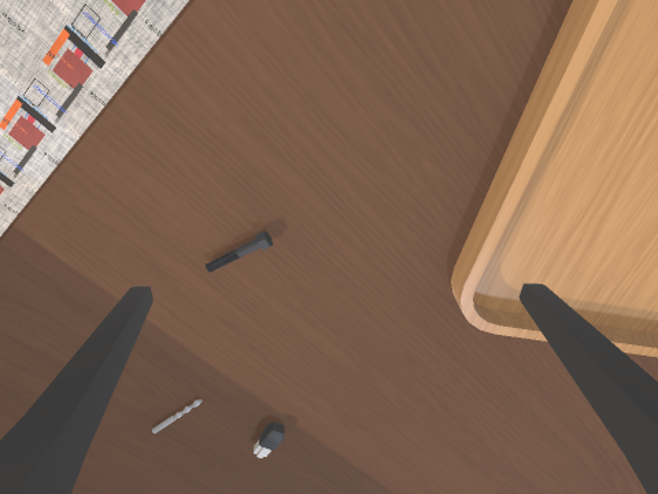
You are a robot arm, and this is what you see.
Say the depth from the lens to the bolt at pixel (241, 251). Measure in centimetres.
Around 23.3 cm.
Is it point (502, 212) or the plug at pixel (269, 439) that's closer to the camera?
Point (502, 212) is nearer.
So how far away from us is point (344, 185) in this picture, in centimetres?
The camera is 22.2 cm from point (344, 185).
